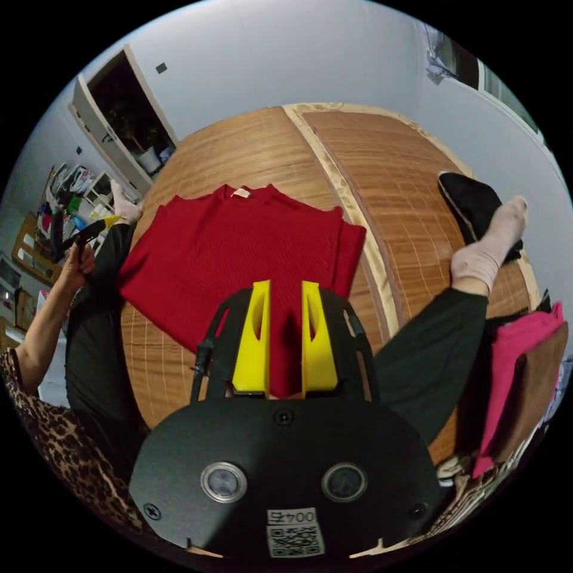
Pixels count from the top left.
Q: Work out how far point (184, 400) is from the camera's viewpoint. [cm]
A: 25.4 cm
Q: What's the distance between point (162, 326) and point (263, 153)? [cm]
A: 63.0 cm
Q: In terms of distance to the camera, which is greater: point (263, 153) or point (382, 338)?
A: point (263, 153)
